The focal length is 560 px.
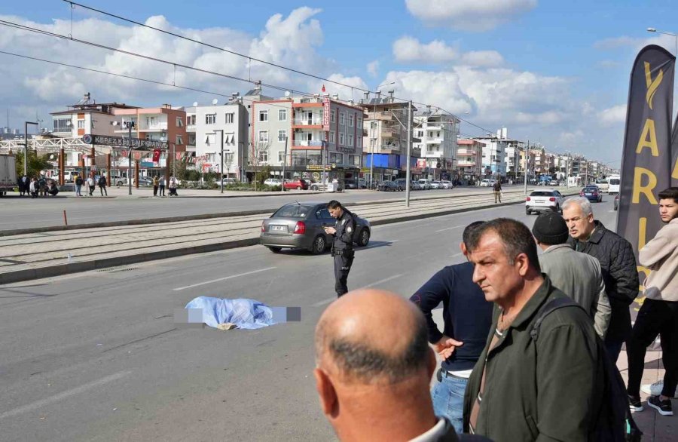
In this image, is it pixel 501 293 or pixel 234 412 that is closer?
pixel 501 293

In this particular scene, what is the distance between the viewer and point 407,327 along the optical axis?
4.19ft

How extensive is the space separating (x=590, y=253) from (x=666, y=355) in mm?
1424

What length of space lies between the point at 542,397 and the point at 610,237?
2.62 meters

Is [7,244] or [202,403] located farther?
[7,244]

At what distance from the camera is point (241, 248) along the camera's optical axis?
53.8 feet

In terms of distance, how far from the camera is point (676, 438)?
170 inches

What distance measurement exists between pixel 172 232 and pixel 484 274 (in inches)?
673

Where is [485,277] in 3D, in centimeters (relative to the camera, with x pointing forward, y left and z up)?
(249, -65, -25)

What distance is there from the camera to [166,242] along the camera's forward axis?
1603 cm

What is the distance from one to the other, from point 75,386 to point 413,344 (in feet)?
16.6

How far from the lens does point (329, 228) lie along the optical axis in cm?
891

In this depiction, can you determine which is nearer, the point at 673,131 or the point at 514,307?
the point at 514,307

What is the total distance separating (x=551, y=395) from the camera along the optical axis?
201 cm

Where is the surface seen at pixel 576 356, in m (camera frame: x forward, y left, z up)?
(2.01, -0.85, -0.48)

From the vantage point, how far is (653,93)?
665 centimetres

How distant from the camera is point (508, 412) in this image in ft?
6.95

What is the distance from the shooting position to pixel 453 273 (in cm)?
349

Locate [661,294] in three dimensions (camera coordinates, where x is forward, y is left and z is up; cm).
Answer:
(469, -269, -61)

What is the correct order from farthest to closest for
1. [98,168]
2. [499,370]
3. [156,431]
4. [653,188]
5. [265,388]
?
[98,168] → [653,188] → [265,388] → [156,431] → [499,370]

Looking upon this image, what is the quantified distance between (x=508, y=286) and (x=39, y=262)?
12.4m

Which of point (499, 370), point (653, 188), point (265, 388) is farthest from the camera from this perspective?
point (653, 188)

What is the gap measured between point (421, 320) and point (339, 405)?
272mm
